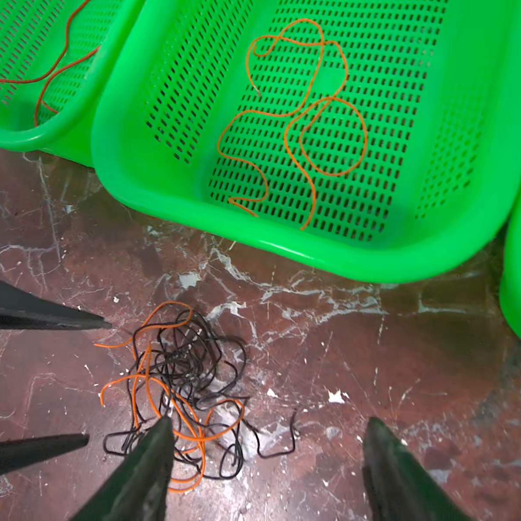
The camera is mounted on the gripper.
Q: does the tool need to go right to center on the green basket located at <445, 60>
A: Yes
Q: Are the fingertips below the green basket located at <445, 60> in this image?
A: Yes.
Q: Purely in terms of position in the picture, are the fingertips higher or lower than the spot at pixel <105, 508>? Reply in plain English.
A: In the picture, the fingertips appear higher than the spot at pixel <105, 508>.
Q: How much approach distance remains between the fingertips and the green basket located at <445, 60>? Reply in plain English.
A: The gripper's remaining advance to be level with the green basket located at <445, 60> is 24.3 centimeters.
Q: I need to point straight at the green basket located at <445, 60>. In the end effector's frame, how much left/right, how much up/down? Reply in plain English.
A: In the tool frame, pointing the fingers straight at the green basket located at <445, 60> calls for a shift of 16.3 centimeters to the right and 12.0 centimeters up.
